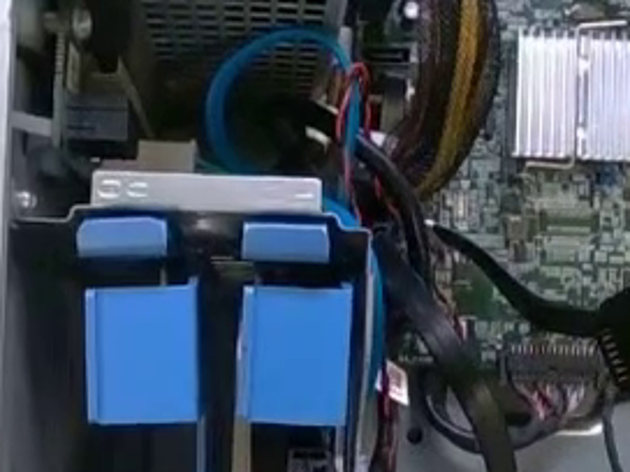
Need depth of the spot at pixel (445, 406) from the camera.
=> ~0.311 meters.
Work out how far the spot at pixel (327, 297) is from the camera's viewpoint.
=> ~0.175 meters.
How far back from the lens is the spot at pixel (8, 177)?
=> ~0.168 meters.
